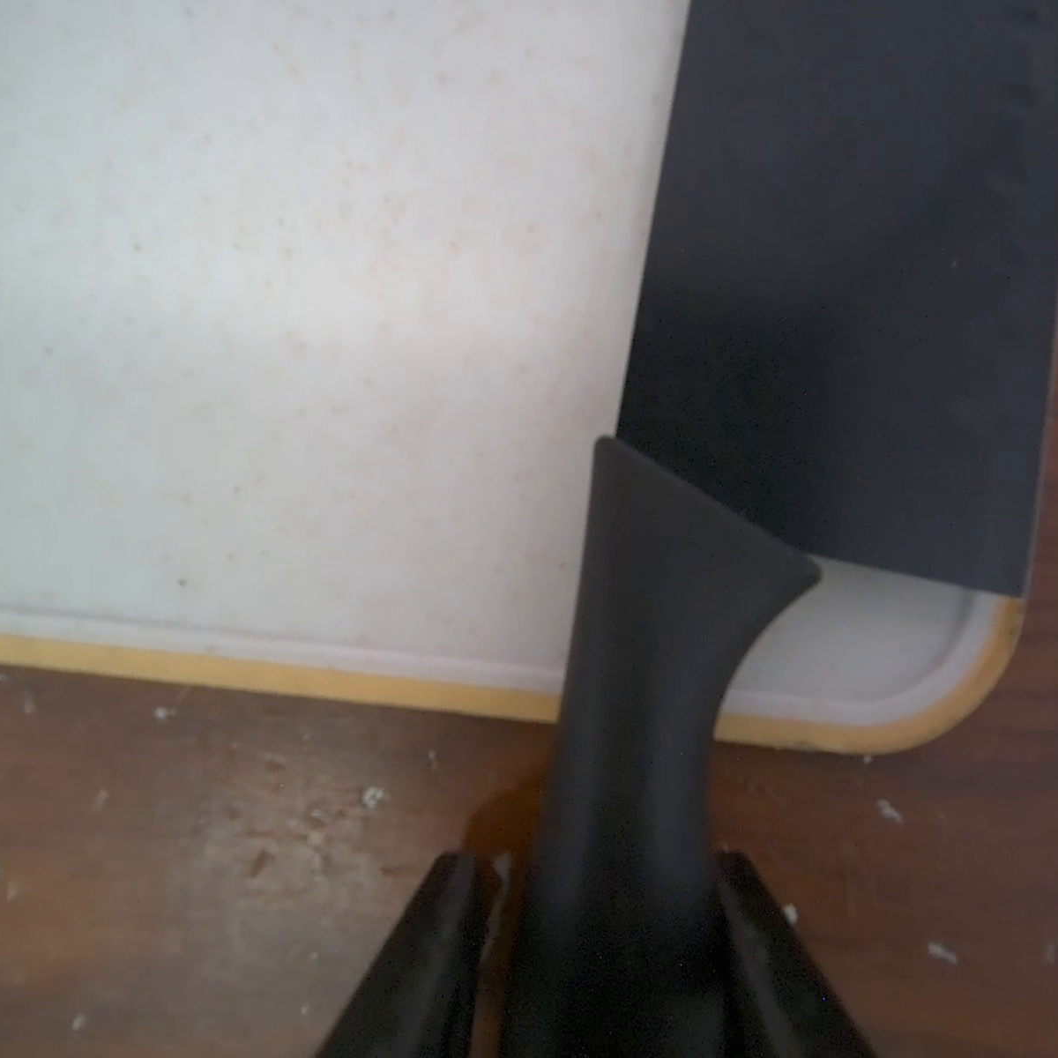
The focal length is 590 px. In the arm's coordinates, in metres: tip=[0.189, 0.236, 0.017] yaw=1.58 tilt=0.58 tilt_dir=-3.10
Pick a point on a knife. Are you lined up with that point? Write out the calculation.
Knife: at (845, 274)
Going straight down, the gripper lands at: (567, 868)
Gap right in the picture ~ 0.046 m
Gap up in the picture ~ 0.091 m
Picture right, in the arm's axes = (cos(yaw), sin(yaw)) = (cos(1.58), sin(1.58)) = (-0.009, 1.000)
Picture up, in the arm's axes = (-sin(yaw), cos(yaw)) = (-1.000, -0.009)
Move = gap right * picture right + gap up * picture up = 0.046 * (-0.009, 1.000) + 0.091 * (-1.000, -0.009) = (-0.091, 0.045) m
Goal = tip + move = (0.189, 0.236) + (-0.091, 0.045) = (0.098, 0.281) m
Distance to move = sqrt((-0.091)**2 + 0.045**2) = 0.102 m
Lined up (within 0.02 m)? 0.102 >= 0.02, so no
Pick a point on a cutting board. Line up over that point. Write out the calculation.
Cutting board: at (160, 320)
Going straight down, the gripper lands at: (567, 868)
Gap right in the picture ~ -0.072 m
Gap up in the picture ~ 0.085 m
Picture right, in the arm's axes = (cos(yaw), sin(yaw)) = (cos(1.58), sin(1.58)) = (-0.009, 1.000)
Picture up, in the arm's axes = (-sin(yaw), cos(yaw)) = (-1.000, -0.009)
Move = gap right * picture right + gap up * picture up = -0.072 * (-0.009, 1.000) + 0.085 * (-1.000, -0.009) = (-0.084, -0.073) m
Goal = tip + move = (0.189, 0.236) + (-0.084, -0.073) = (0.105, 0.163) m
Distance to move = sqrt((-0.084)**2 + (-0.073)**2) = 0.111 m
Lined up before moving (within 0.02 m)? 0.111 >= 0.02, so no
